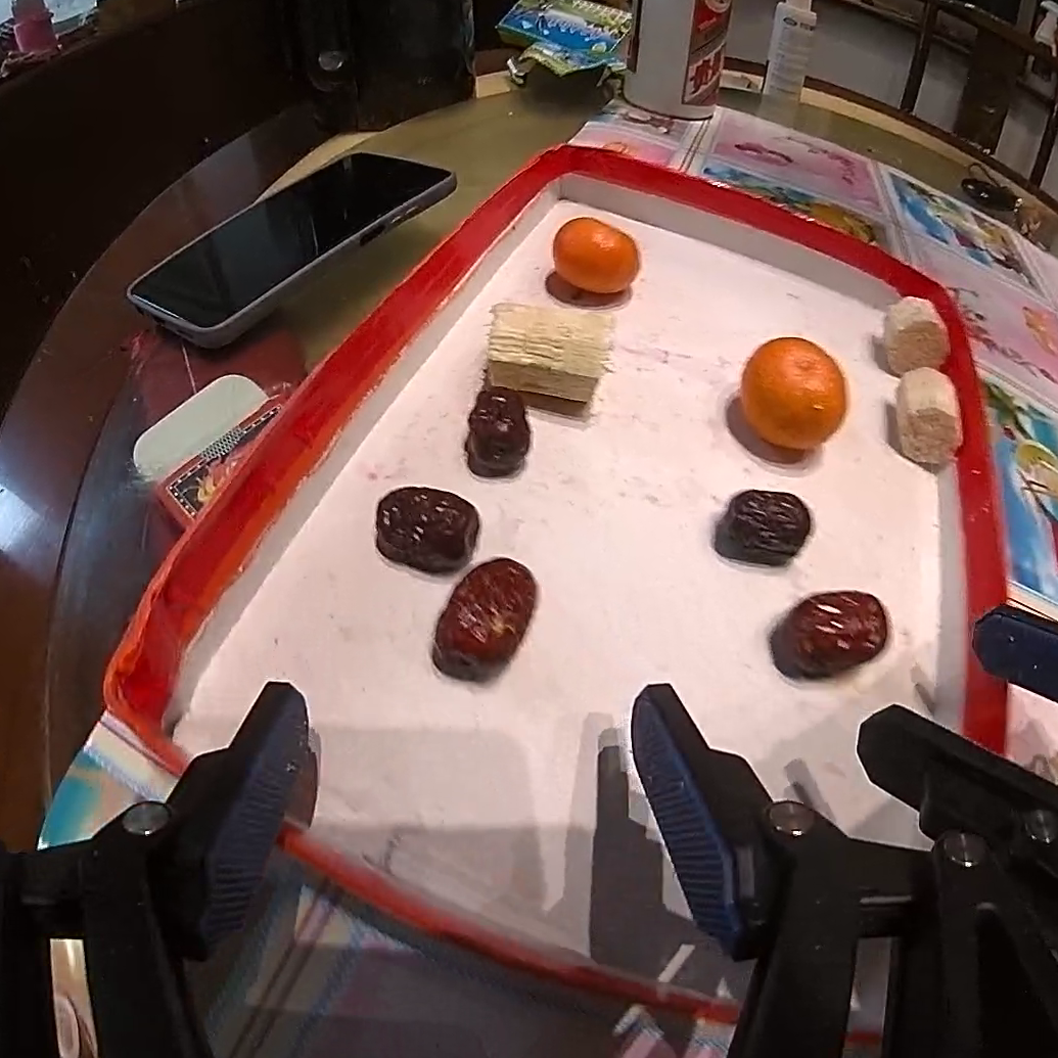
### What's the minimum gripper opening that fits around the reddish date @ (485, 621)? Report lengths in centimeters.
My estimate is 1.9 cm.

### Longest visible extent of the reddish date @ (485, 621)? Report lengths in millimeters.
Estimated 32 mm.

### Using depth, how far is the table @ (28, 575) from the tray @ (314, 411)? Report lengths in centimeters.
It's about 15.0 cm.

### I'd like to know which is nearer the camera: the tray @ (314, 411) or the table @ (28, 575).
The tray.

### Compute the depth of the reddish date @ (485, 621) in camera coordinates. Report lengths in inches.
I'd say 5.4 in.

